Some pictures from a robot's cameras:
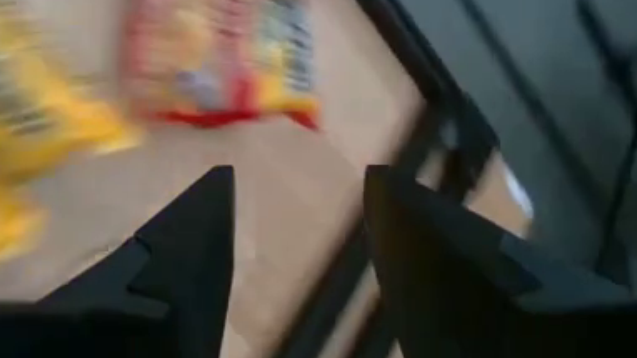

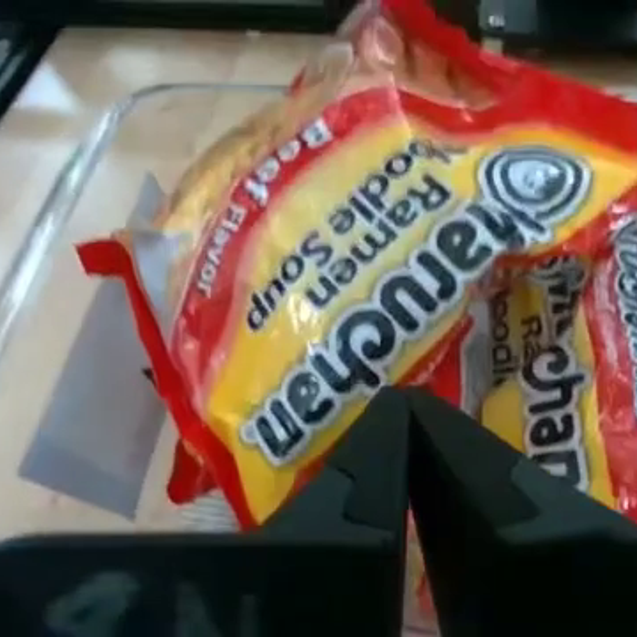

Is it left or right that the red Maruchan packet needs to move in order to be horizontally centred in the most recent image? left
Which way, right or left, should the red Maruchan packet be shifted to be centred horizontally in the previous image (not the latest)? right
